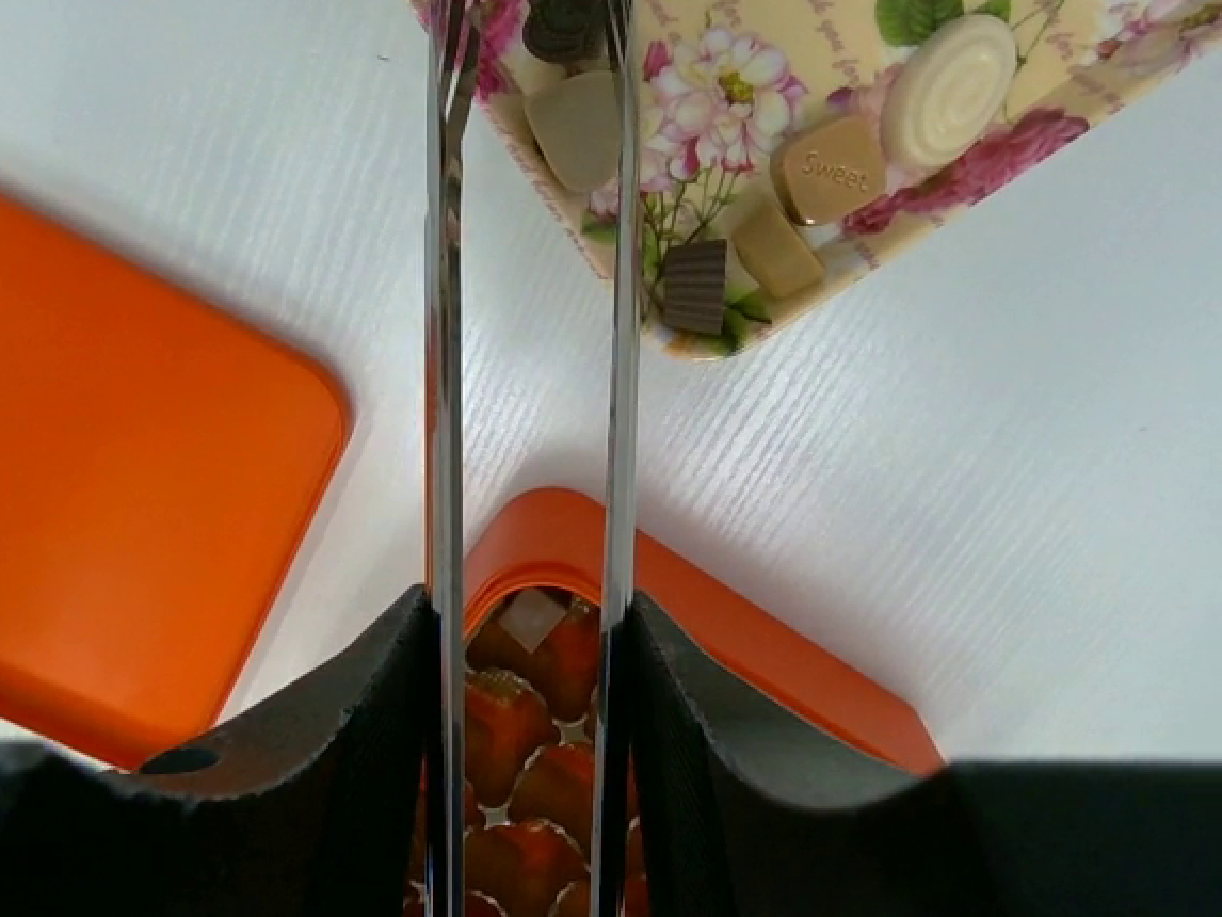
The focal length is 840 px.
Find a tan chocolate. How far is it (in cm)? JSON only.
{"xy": [826, 169], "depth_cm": 22.0}
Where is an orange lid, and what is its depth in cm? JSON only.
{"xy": [97, 463], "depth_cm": 27.9}
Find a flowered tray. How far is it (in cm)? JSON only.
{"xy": [745, 69], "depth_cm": 21.9}
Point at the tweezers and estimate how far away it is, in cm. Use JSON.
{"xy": [442, 773], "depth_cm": 12.4}
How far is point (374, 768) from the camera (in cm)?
8.4
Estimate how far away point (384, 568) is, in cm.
29.0
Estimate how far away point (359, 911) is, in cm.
7.8
